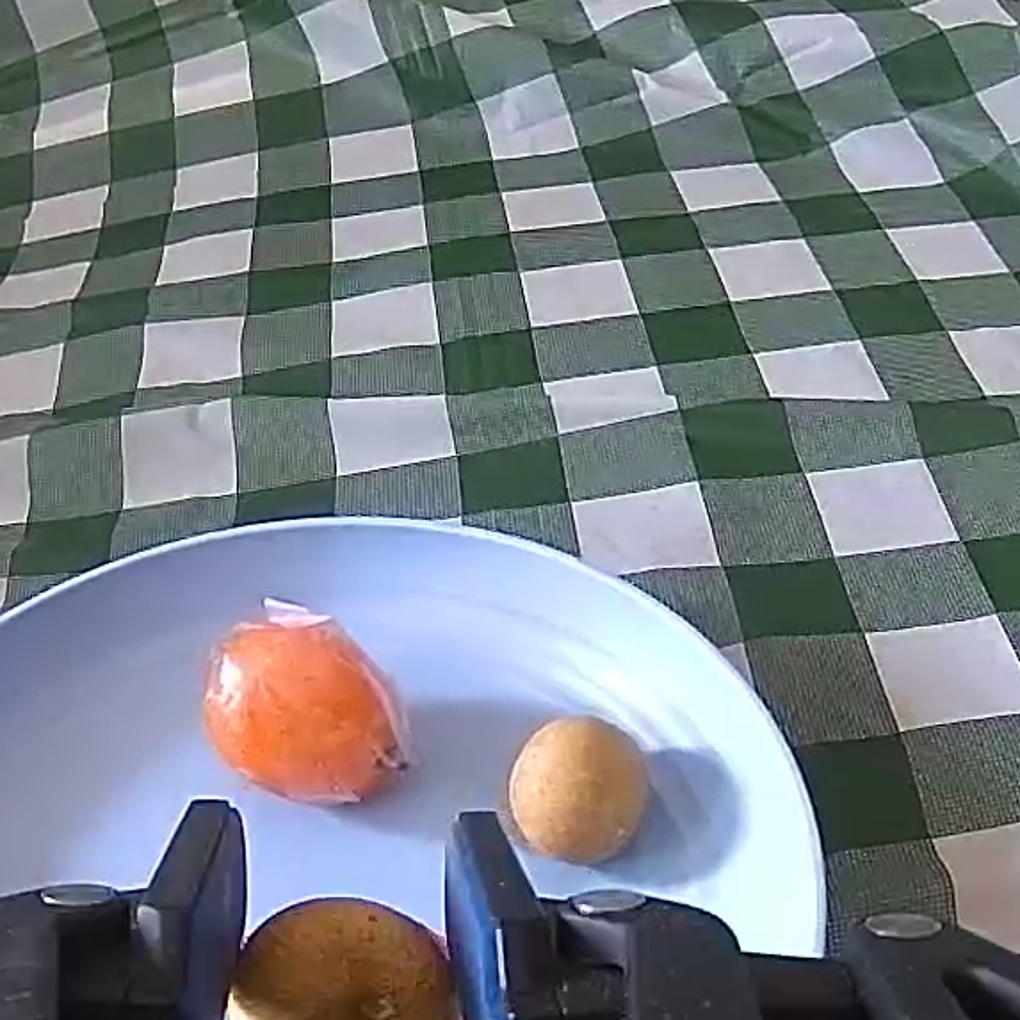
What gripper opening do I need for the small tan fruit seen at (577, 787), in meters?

0.028 m

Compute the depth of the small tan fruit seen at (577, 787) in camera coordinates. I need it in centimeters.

24.0 cm

